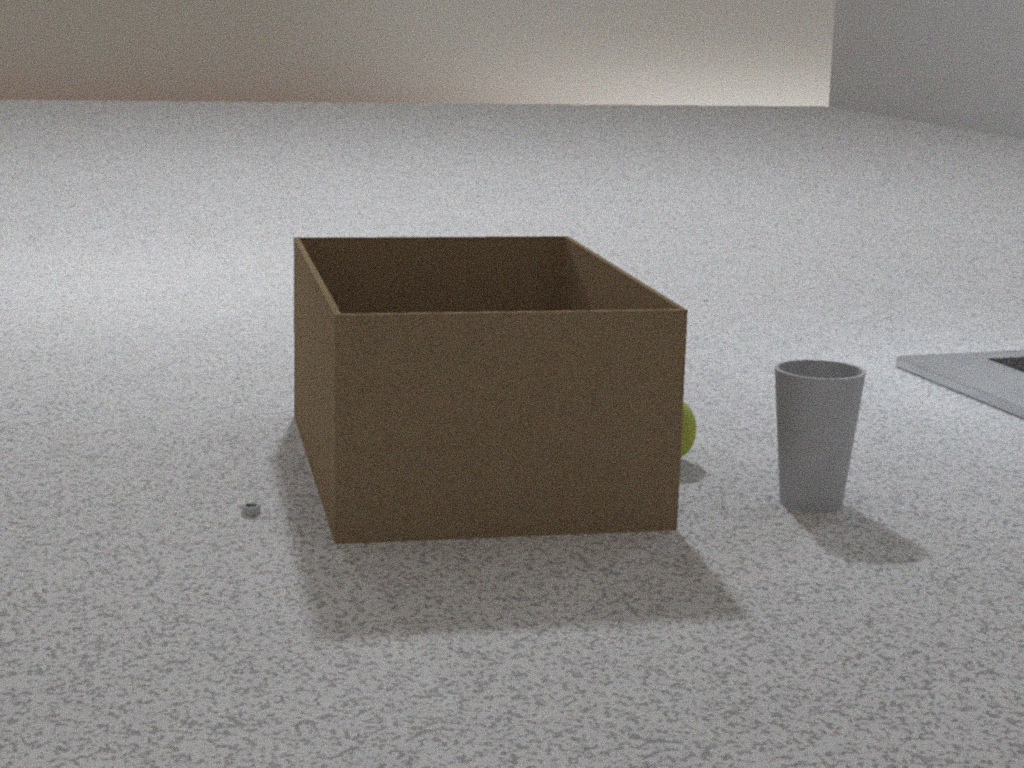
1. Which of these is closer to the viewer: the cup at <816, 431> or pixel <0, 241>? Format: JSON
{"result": "cup at <816, 431>"}
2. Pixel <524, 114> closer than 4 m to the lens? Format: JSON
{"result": false}
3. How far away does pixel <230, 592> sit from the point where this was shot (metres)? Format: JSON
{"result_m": 1.14}
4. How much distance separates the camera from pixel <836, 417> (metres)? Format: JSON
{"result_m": 1.32}
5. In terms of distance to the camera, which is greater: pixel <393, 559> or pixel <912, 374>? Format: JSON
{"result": "pixel <912, 374>"}
